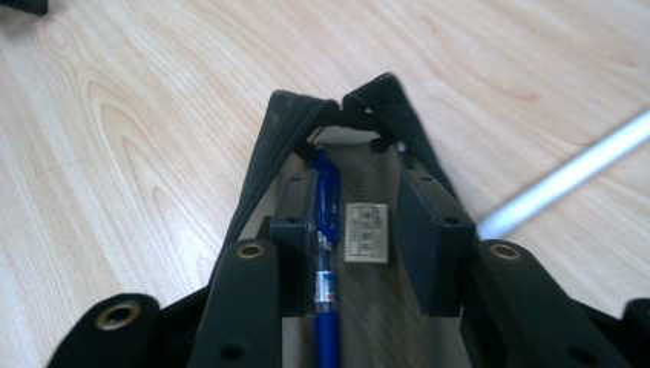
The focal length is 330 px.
Compute the depth of the small white label seen at [367, 233] in camera coordinates. (in centimeters) Approximately 18.5 cm
Which one is more in the foreground, the spot at [37, 121] or the blue pen seen at [328, 200]? The blue pen seen at [328, 200]
How far does the spot at [463, 184] lie from the point of view of this shot? (in centimeters) Approximately 19.5 cm
Looking at this photo, would you say the spot at [69, 69] is nearer to the camera than the pouch seen at [269, 144]? Nope
Find the depth of the spot at [525, 82]. (in centimeters) Approximately 21.5 cm
Distance of the spot at [279, 88] from the lens? (in centimeters) Approximately 23.6 cm
